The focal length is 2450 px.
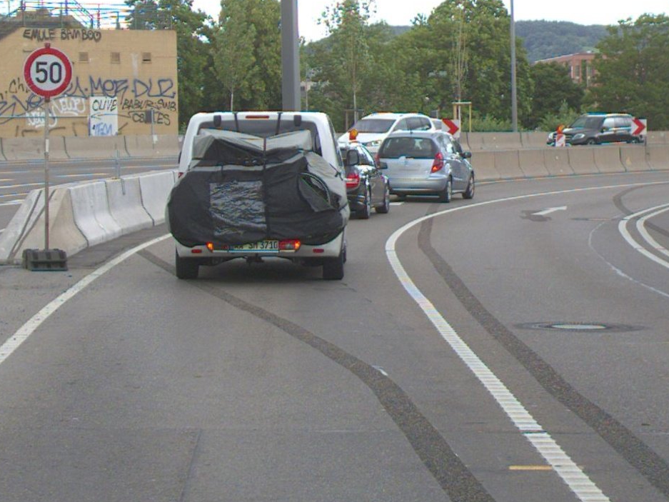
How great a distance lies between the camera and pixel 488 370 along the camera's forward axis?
17.1 metres

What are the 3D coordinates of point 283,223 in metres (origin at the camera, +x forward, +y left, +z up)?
(24.85, 0.52, 0.28)

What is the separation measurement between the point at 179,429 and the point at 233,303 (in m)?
10.6

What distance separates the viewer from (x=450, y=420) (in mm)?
14183

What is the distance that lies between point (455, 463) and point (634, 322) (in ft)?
33.0

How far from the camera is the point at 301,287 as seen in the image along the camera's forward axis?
26585 mm

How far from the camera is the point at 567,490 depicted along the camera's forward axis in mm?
11400

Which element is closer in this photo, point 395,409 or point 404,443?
point 404,443

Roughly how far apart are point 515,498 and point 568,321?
11.2m

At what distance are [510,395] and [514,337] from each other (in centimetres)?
458

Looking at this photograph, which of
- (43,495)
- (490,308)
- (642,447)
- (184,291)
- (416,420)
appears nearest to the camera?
(43,495)

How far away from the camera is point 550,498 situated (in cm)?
1113

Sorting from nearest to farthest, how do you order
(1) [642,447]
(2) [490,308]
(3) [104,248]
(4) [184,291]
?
(1) [642,447] < (2) [490,308] < (4) [184,291] < (3) [104,248]

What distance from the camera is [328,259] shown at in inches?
1012

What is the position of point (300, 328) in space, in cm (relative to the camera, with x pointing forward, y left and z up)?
(2071, 29, -65)

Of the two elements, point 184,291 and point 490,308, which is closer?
point 490,308

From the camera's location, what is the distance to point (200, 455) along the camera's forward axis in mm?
12480

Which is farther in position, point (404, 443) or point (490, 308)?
point (490, 308)

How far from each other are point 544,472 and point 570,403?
10.7 ft

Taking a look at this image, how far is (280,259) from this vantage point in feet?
81.3

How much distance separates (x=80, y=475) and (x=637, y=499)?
104 inches

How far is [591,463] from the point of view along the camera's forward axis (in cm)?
1233

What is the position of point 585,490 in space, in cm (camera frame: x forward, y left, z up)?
(1136, -116, -110)
